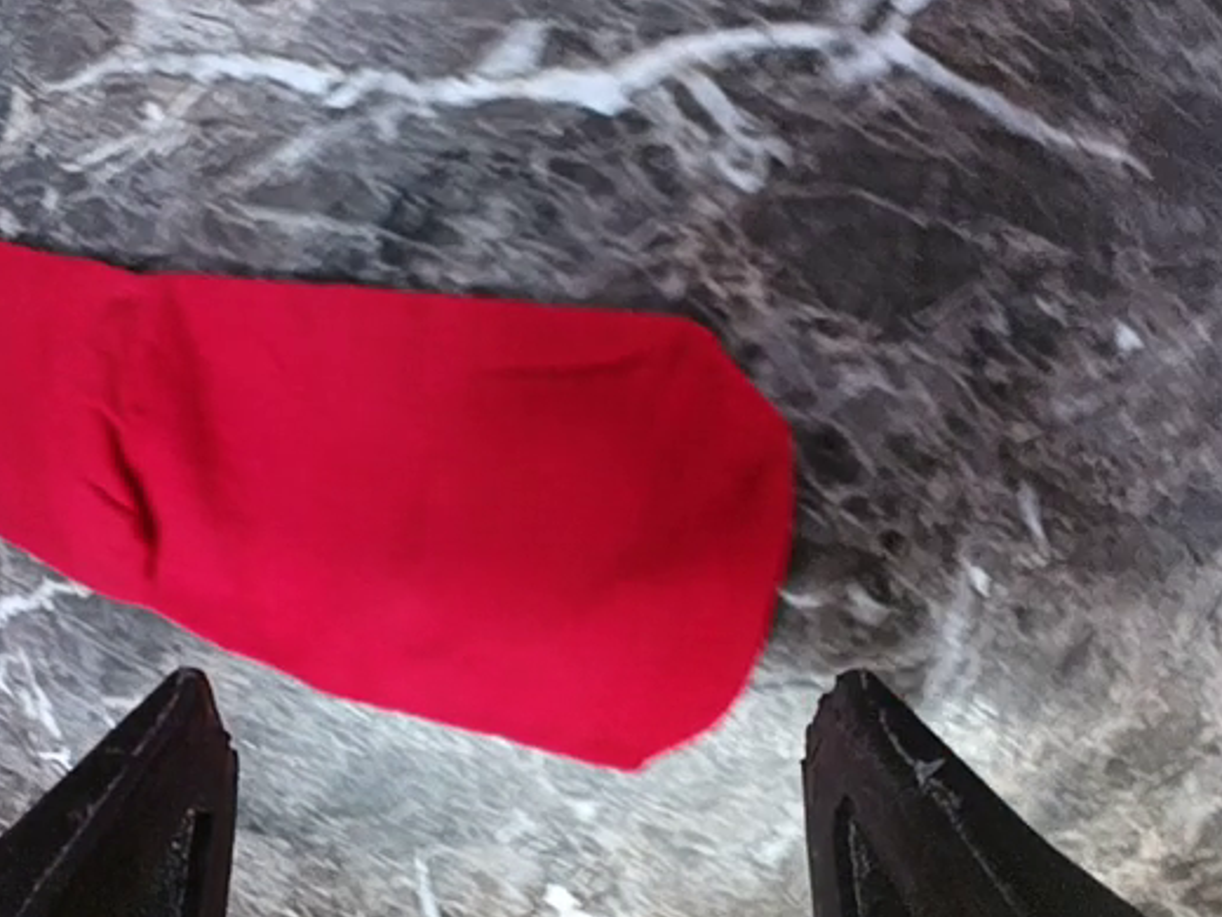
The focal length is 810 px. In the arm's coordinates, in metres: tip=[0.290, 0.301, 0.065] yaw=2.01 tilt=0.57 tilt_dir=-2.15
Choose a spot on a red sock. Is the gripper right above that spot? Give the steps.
Red sock: pixel (499, 518)
Spot straight below the gripper: (622, 585)
Gap right in the picture ≈ -0.021 m
Gap up in the picture ≈ 0.009 m
Picture right, in the arm's axes = (cos(yaw), sin(yaw)) = (cos(2.01), sin(2.01)) = (-0.425, 0.905)
Picture up, in the arm's axes = (-sin(yaw), cos(yaw)) = (-0.905, -0.425)
Move = gap right × picture right + gap up × picture up = -0.021 × (-0.425, 0.905) + 0.009 × (-0.905, -0.425) = (0.001, -0.023) m
New position = tip + move = (0.290, 0.301) + (0.001, -0.023) = (0.291, 0.278) m
Length of the move = √(0.001² + (-0.023)²) = 0.023 m
Lined up (within 0.02 m)? 0.023 ≥ 0.02, so no
